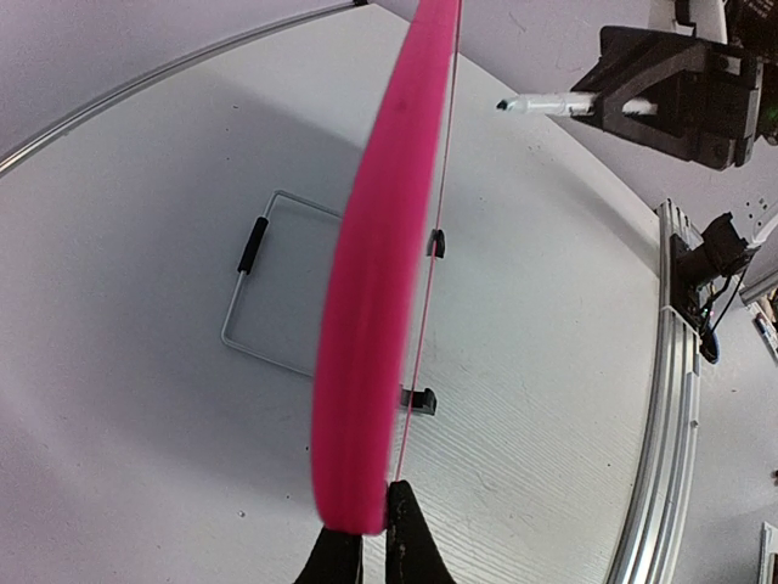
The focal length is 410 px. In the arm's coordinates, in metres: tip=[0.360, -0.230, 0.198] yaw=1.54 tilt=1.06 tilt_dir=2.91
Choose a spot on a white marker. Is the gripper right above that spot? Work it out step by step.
White marker: pixel (571, 104)
Going straight down, the gripper lands at: (284, 509)
Gap right in the picture: about 0.066 m
Gap up in the picture: about 0.134 m
Picture right, in the arm's axes = (cos(yaw), sin(yaw)) = (cos(1.54), sin(1.54)) = (0.031, 1.000)
Picture up, in the arm's axes = (-sin(yaw), cos(yaw)) = (-1.000, 0.031)
Move = gap right * picture right + gap up * picture up = 0.066 * (0.031, 1.000) + 0.134 * (-1.000, 0.031) = (-0.132, 0.070) m
Goal = tip + move = (0.360, -0.230) + (-0.132, 0.070) = (0.228, -0.160) m
Distance to move = sqrt((-0.132)^2 + 0.070^2) = 0.149 m
Lined up (within 0.02 m)? 0.149 >= 0.02, so no
